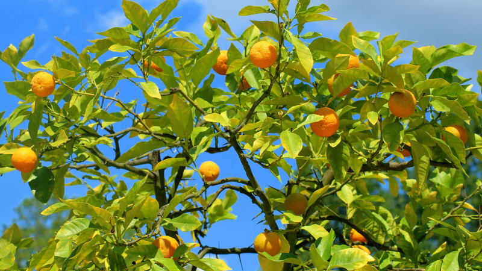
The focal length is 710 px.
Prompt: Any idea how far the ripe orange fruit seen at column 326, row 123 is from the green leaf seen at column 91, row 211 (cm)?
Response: About 51 centimetres, straight-line.

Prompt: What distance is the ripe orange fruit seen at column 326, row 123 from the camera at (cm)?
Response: Approximately 150 centimetres.

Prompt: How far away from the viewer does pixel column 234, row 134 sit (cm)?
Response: Depth: 158 centimetres.

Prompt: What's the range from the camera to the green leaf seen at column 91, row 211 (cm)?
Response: The green leaf seen at column 91, row 211 sits about 142 centimetres away.

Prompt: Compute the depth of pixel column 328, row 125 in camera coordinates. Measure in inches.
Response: I'd estimate 59 inches.

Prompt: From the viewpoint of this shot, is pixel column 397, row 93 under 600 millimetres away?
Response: Nope

